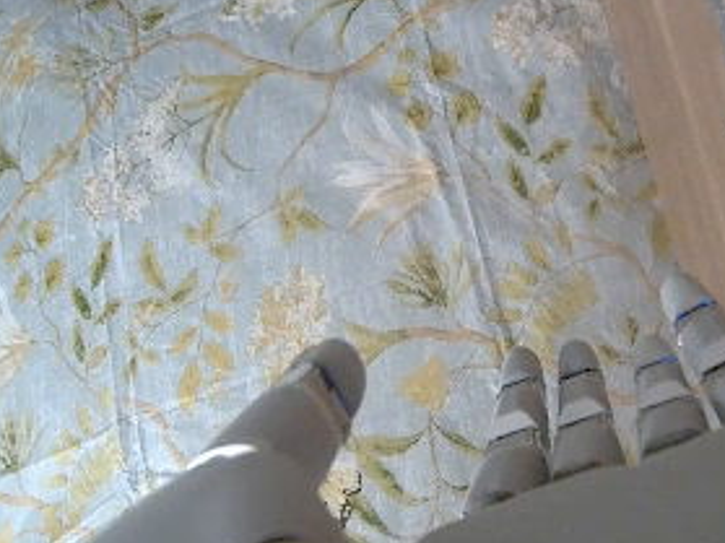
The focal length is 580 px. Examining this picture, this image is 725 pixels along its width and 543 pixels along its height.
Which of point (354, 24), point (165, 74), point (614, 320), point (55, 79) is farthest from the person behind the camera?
point (55, 79)

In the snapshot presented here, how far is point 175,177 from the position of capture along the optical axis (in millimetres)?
627

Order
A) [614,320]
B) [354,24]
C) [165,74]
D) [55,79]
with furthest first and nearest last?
1. [55,79]
2. [165,74]
3. [354,24]
4. [614,320]

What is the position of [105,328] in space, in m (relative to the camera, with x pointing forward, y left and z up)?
(0.612, 0.230, -0.053)

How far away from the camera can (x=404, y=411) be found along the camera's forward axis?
47.3 cm

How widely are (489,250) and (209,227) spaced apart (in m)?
0.26

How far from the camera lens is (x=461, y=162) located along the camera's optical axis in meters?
0.53

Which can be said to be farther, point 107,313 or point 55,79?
point 55,79

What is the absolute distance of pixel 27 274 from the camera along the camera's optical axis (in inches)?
27.13

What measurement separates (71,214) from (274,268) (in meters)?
0.25

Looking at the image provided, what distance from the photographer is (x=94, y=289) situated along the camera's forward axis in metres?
0.63

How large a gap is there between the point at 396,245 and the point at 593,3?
287 millimetres

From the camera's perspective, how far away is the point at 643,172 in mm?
485

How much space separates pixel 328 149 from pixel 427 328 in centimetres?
18.9

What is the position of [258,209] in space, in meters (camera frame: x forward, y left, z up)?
(0.577, 0.088, 0.050)

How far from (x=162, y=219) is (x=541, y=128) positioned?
1.206 feet

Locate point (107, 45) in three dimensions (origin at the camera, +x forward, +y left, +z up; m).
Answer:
(0.731, 0.260, 0.220)

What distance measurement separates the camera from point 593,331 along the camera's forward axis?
45.6cm

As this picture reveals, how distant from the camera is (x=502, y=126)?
1.727ft

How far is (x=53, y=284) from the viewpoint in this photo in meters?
0.67

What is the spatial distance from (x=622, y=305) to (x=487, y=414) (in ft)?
0.47

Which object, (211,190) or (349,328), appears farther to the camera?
(211,190)

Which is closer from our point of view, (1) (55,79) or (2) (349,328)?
(2) (349,328)
